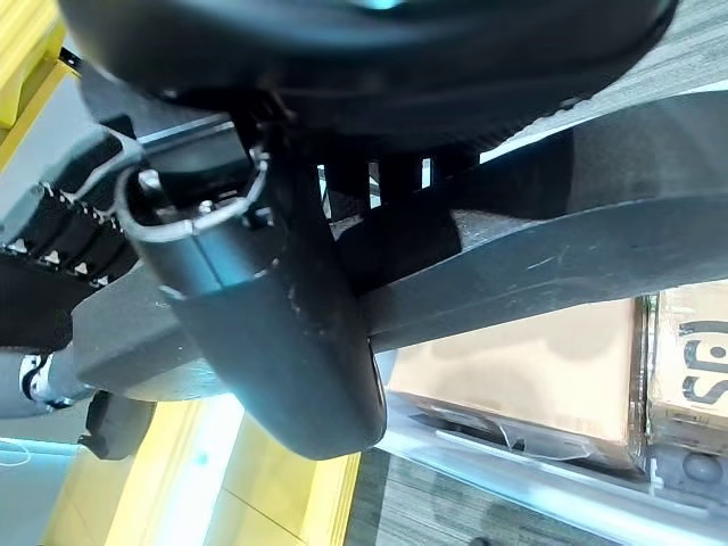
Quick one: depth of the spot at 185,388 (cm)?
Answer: 13.6
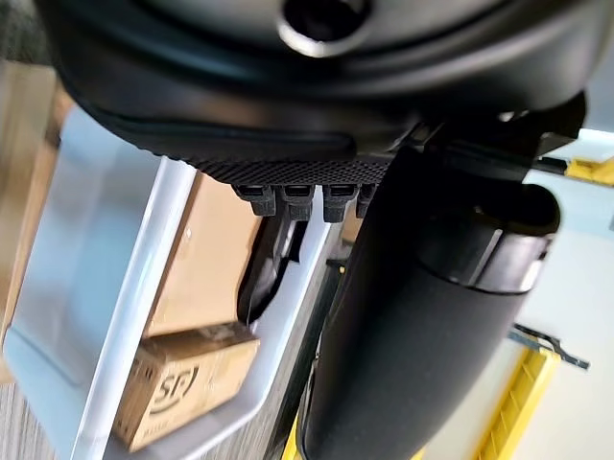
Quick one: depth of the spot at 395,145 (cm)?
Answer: 5.7
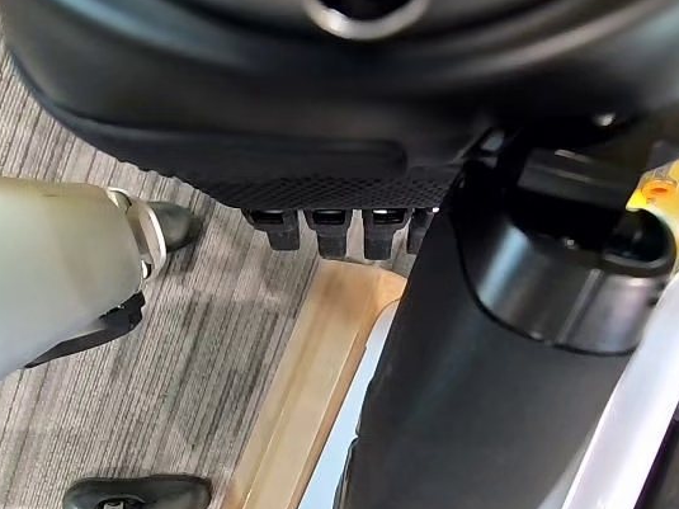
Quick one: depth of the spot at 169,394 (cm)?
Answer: 54.5
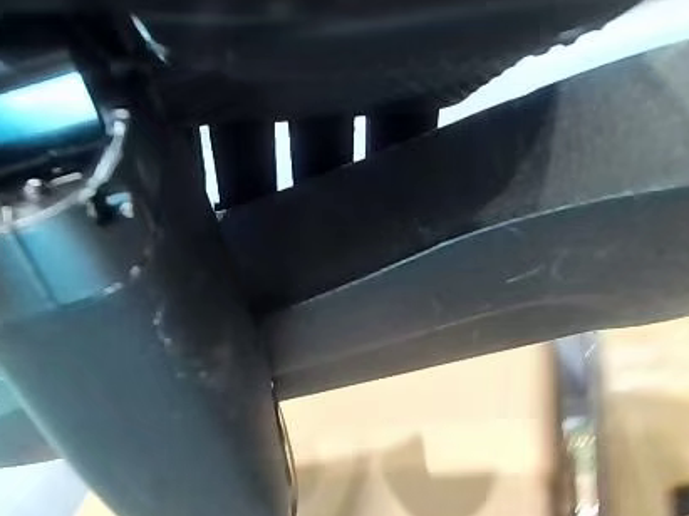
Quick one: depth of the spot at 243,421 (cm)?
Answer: 6.4
